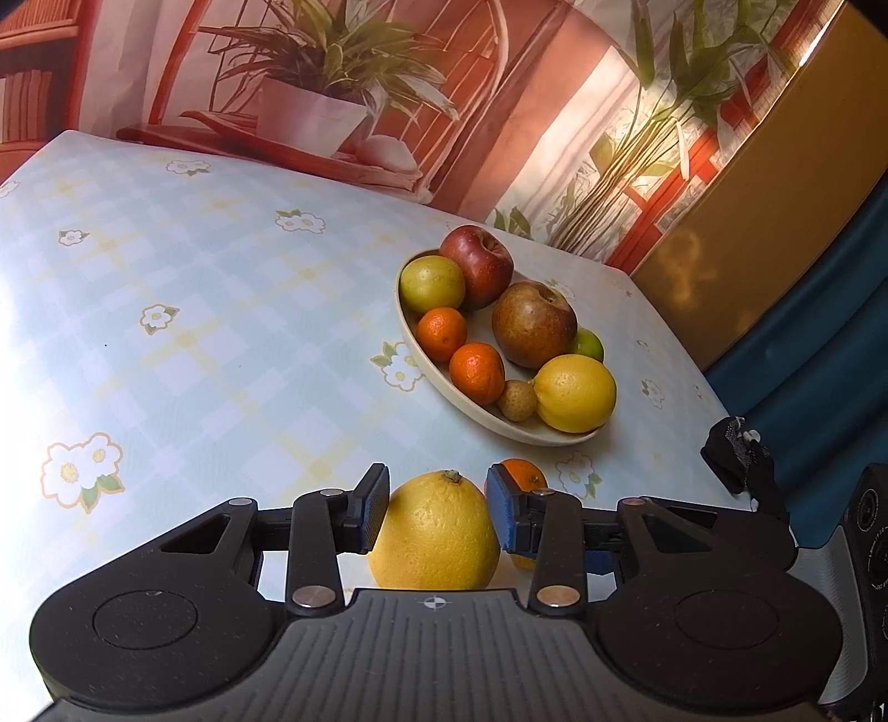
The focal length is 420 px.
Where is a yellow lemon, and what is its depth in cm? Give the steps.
Position in the image: (575, 387)
Edge pixels: (567, 354), (584, 432)
Size in pixels = sqrt((584 - 567)^2 + (432 - 354)^2) = 80 px
Real size: about 5.6 cm
Distance = focal length * real size / size in pixels = 420 * 5.6 / 80 = 29.4 cm
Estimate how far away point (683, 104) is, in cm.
49.4
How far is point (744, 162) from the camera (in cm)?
57.5
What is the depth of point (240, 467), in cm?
18.0
